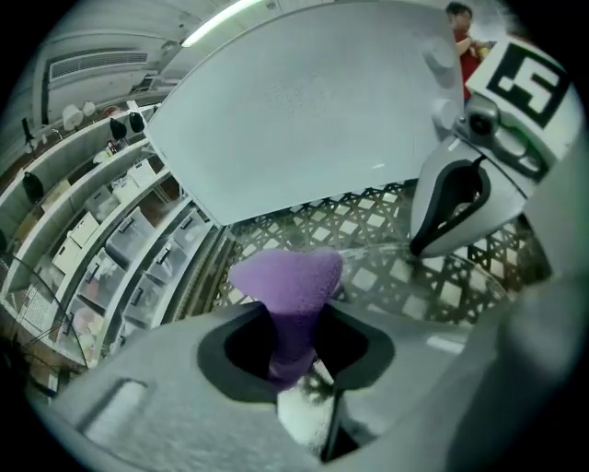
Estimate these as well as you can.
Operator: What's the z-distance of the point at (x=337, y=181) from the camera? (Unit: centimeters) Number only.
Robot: 18.5
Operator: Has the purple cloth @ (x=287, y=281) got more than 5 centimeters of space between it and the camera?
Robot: Yes.
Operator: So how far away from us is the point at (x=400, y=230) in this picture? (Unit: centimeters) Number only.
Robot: 15.3
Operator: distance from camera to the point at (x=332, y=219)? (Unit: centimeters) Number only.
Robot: 21.2
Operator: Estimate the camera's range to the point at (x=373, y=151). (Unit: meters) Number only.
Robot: 0.148
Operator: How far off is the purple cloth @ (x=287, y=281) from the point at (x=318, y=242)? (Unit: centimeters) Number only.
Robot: 12.2
